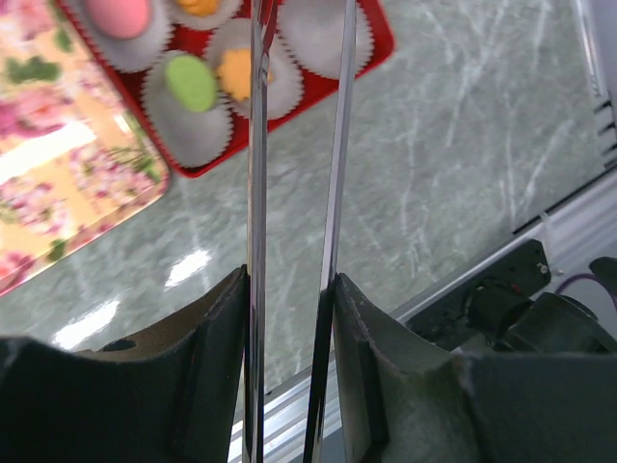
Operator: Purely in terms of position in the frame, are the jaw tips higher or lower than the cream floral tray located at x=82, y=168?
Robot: Lower
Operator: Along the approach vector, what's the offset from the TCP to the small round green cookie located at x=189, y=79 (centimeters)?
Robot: 19.7cm
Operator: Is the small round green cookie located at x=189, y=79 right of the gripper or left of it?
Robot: Left
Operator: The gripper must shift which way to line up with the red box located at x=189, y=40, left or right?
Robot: Left
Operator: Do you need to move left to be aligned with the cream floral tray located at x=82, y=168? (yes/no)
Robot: Yes
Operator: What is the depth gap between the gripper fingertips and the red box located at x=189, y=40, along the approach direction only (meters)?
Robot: 0.229m
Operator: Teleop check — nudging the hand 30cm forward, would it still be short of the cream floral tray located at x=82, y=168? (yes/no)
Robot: No
